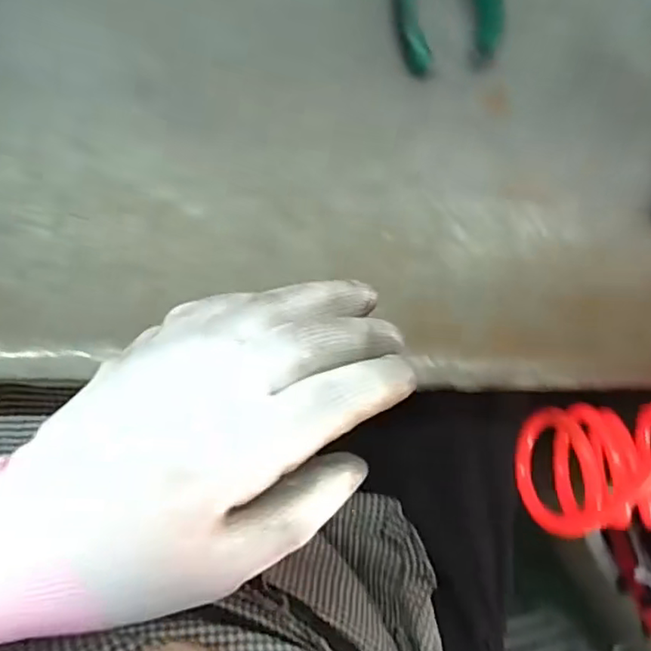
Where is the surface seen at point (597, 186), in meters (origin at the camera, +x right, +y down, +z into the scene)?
(0.141, -0.072, 0.292)

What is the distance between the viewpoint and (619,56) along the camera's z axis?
29.2 centimetres

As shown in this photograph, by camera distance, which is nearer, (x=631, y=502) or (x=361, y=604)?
(x=631, y=502)

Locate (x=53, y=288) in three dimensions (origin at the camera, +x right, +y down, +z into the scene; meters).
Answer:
(-0.129, -0.019, 0.304)

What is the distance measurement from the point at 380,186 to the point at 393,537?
22.0cm

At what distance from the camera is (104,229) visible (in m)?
0.304

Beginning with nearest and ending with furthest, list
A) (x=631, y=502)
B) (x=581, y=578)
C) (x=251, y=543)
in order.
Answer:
(x=251, y=543) < (x=631, y=502) < (x=581, y=578)

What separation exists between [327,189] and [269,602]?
220 millimetres

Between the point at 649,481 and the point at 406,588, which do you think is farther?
the point at 406,588

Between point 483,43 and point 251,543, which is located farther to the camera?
point 483,43

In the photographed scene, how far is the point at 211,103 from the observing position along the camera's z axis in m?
0.306

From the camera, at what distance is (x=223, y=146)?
30.6cm

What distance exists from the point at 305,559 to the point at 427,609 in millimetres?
81

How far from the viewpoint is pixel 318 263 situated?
0.300 meters

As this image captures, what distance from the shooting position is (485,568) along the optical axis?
0.407 meters

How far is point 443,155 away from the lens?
301mm

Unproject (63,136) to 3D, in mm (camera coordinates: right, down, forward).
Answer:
(-127, -95, 305)

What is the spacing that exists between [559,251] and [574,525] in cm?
15.7

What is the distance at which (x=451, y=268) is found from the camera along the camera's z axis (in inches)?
11.79

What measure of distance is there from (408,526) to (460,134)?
237mm

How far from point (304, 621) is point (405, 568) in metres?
0.075

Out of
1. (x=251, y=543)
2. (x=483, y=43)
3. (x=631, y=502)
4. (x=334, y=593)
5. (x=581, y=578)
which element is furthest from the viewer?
(x=581, y=578)

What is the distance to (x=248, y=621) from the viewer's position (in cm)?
32.0
